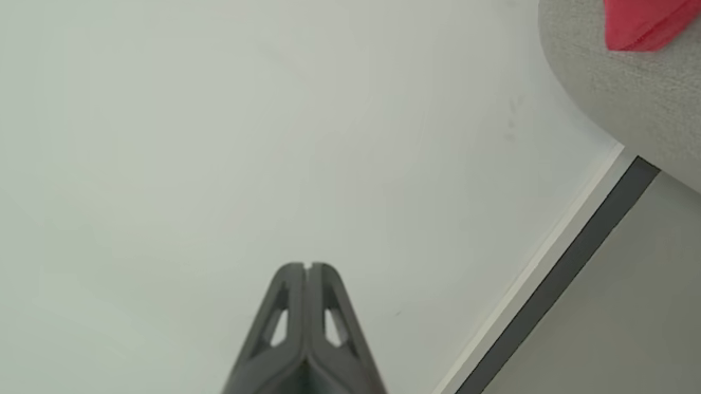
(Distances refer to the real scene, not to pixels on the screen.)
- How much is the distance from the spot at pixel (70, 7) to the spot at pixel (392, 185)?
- approximately 37.9 cm
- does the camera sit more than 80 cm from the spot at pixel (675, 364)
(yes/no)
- no
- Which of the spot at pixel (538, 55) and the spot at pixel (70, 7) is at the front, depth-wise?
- the spot at pixel (70, 7)
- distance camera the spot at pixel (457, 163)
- approximately 61.4 cm
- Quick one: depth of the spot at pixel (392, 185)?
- approximately 61.4 cm
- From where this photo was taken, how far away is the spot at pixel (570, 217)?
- approximately 66.2 cm
